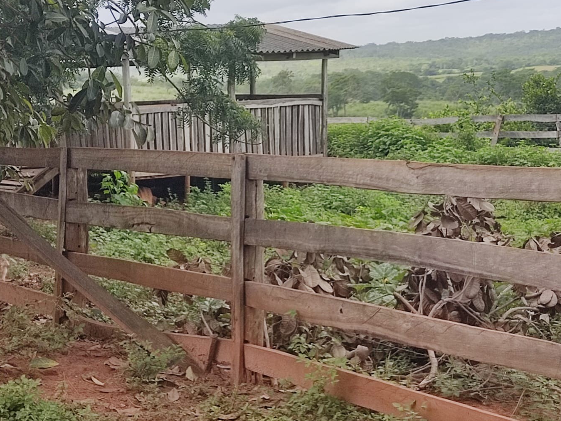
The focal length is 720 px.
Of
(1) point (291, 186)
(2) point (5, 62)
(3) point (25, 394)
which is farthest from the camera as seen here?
(1) point (291, 186)

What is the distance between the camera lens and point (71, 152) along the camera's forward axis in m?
5.03

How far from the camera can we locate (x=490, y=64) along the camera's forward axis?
52593 millimetres

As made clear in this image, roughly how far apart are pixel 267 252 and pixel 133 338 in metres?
3.48

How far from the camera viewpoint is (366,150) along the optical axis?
20.4 meters

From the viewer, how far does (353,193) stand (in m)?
13.2

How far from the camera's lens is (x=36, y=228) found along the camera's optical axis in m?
9.37

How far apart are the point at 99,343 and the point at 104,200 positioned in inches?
294

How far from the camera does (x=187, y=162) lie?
446 centimetres

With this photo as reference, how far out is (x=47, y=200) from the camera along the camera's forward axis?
525 centimetres

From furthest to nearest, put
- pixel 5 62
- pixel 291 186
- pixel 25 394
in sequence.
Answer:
pixel 291 186, pixel 5 62, pixel 25 394

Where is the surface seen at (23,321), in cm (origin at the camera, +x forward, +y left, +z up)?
(505, 181, -78)

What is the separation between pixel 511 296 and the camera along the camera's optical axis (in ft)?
15.9

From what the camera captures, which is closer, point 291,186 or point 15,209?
point 15,209

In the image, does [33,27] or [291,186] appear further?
[291,186]

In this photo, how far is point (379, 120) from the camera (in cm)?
2199

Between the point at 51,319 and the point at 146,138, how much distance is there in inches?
67.1

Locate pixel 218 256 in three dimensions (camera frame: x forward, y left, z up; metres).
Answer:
(8.47, 0.73, -0.54)

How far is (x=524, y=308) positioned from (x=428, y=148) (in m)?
14.3

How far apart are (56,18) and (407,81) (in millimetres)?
40515

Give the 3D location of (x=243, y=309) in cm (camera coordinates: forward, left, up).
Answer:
(428, 22, -59)

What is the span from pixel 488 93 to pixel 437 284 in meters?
26.6

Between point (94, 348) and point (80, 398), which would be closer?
point (80, 398)
